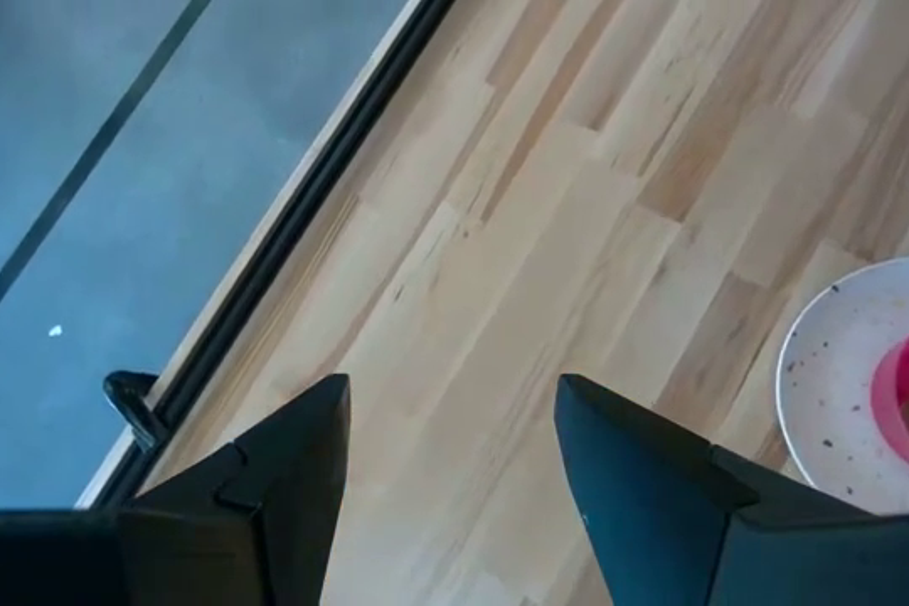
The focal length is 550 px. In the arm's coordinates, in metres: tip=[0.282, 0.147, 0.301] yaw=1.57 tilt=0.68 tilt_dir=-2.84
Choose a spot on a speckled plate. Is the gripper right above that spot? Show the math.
Speckled plate: at (887, 297)
Going straight down, the gripper lands at: (530, 454)
Gap right in the picture ≈ 0.254 m
Gap up in the picture ≈ 0.103 m
Picture right, in the arm's axes = (cos(yaw), sin(yaw)) = (cos(1.57), sin(1.57)) = (0.001, 1.000)
Picture up, in the arm's axes = (-sin(yaw), cos(yaw)) = (-1.000, 0.001)
Move = gap right * picture right + gap up * picture up = 0.254 * (0.001, 1.000) + 0.103 * (-1.000, 0.001) = (-0.103, 0.254) m
Goal = tip + move = (0.282, 0.147) + (-0.103, 0.254) = (0.179, 0.401) m
Distance to move = sqrt((-0.103)^2 + 0.254^2) = 0.274 m
Lined up (within 0.02 m)? 0.274 >= 0.02, so no
